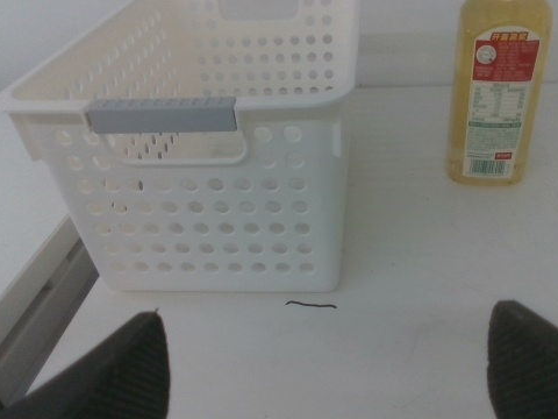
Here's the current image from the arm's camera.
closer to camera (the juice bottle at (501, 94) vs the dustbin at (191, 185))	The dustbin
